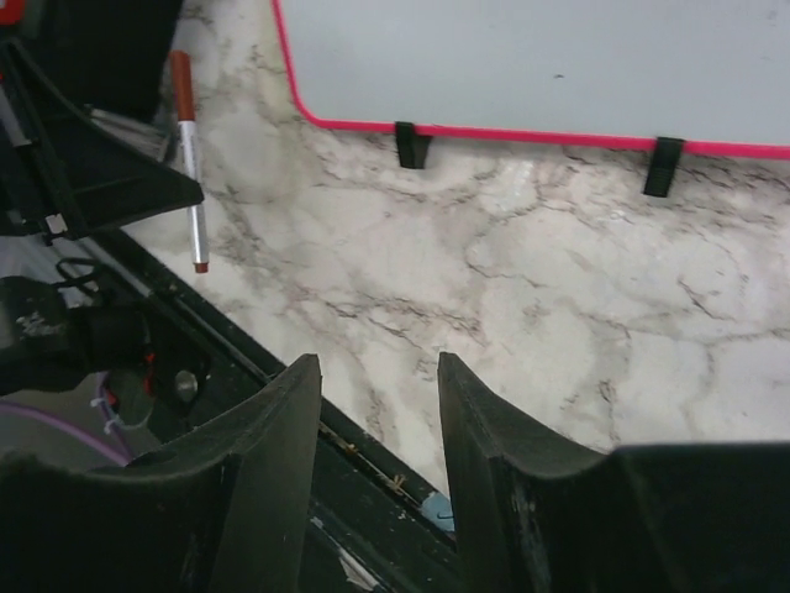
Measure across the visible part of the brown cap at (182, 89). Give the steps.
Physical size ≈ 4.2 cm
Edge pixels: (178, 50), (186, 120)
Apparent size = √((186 - 178)² + (120 - 50)²) = 70 px
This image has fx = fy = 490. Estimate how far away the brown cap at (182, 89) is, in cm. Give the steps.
Distance from the camera = focal length × physical size / apparent size = 490 × 4.2 / 70 = 29.4 cm
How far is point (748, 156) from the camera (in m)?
0.224
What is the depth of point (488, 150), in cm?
31.4
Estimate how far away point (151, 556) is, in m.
0.048
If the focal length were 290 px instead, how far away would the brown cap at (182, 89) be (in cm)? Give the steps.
Distance from the camera = focal length × physical size / apparent size = 290 × 4.2 / 70 = 17.4 cm
